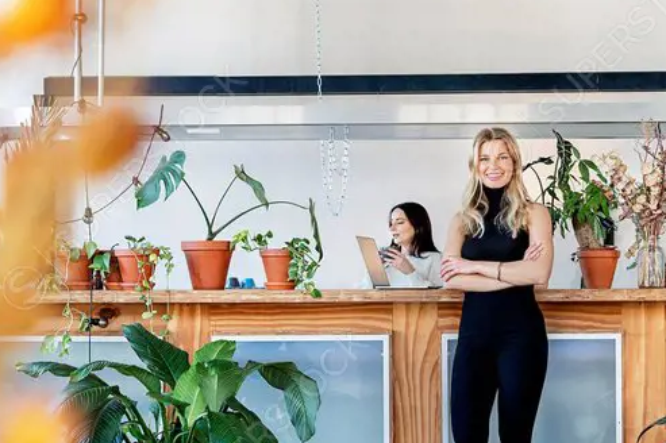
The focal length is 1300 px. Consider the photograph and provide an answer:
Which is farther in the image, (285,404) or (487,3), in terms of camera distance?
(487,3)

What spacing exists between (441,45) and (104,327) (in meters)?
3.17

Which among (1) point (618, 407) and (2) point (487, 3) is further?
(2) point (487, 3)

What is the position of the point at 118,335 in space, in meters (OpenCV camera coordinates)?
(-0.73, 0.39, 4.39)

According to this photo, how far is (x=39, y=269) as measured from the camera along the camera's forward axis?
4.40 metres

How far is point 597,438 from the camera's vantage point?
4.48 m

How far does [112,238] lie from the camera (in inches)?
268

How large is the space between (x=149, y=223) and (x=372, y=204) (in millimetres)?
1179

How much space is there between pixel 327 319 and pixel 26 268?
105cm

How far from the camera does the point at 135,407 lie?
3.93 meters

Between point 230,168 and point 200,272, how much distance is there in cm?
234

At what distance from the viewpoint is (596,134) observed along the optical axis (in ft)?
18.1

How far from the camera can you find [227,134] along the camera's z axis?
17.8ft

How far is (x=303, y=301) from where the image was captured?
438 cm

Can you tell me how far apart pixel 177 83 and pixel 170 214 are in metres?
0.70

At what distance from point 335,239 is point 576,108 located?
7.75 ft

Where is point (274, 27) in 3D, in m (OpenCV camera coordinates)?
(-0.31, -1.03, 6.90)

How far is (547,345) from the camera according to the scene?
421cm

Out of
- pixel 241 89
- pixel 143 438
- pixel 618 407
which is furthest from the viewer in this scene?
pixel 241 89

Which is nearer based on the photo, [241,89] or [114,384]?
[114,384]

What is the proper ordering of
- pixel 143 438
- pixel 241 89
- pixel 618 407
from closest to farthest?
pixel 143 438, pixel 618 407, pixel 241 89

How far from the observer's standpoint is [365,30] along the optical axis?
6921 mm

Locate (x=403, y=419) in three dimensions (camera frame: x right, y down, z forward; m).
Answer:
(0.24, 0.68, 4.48)
